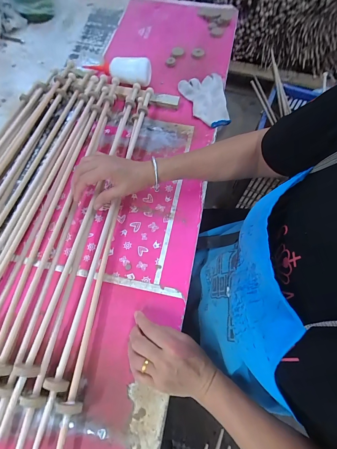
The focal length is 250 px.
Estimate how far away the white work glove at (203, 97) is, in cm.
62.1
